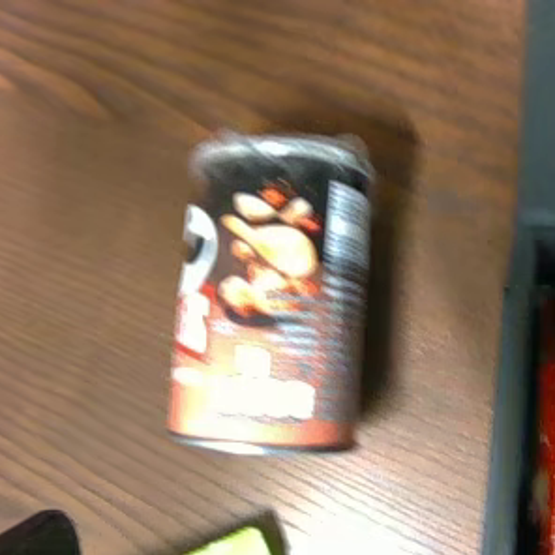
| real length of the chip can | 102 mm |
| estimated width of the chip can | 62 mm |
